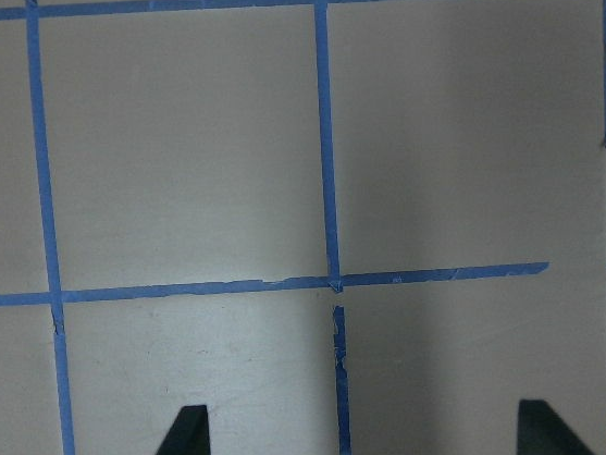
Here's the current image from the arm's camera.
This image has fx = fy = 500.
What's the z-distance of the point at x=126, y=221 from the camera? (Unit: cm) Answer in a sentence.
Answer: Seen from the camera, the point at x=126, y=221 lies at a depth of 43.7 cm.
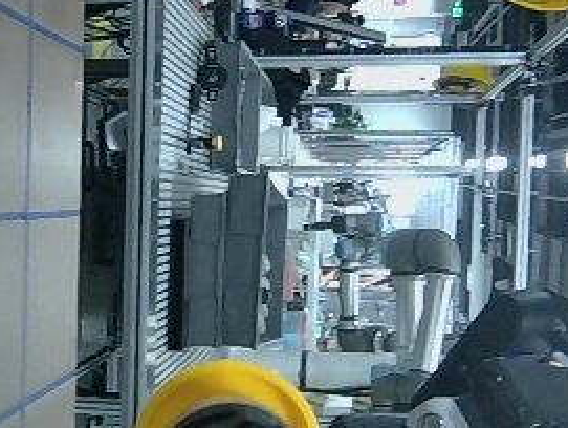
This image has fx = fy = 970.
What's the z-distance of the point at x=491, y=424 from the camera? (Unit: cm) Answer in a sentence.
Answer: Seen from the camera, the point at x=491, y=424 lies at a depth of 30.8 cm.
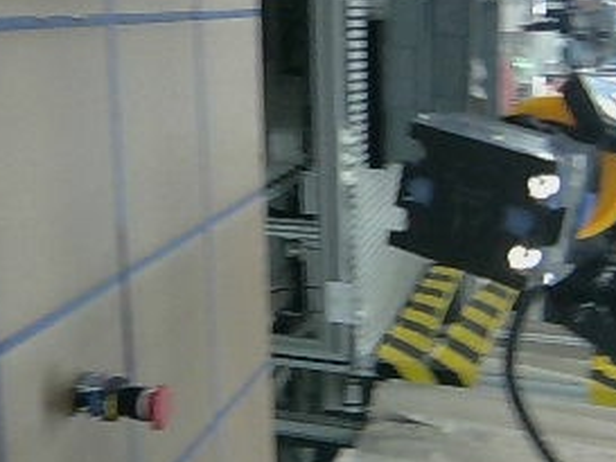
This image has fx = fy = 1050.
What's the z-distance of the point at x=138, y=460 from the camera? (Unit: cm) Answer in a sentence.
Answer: Seen from the camera, the point at x=138, y=460 lies at a depth of 105.5 cm.
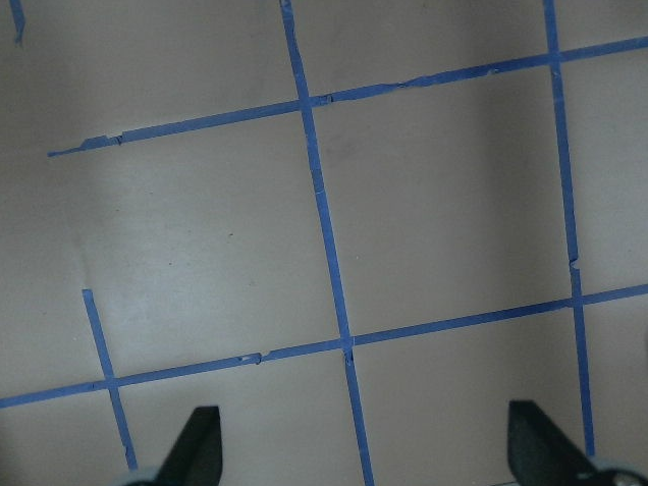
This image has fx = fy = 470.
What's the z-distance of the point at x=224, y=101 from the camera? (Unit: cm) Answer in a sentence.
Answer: Seen from the camera, the point at x=224, y=101 lies at a depth of 44.8 cm.
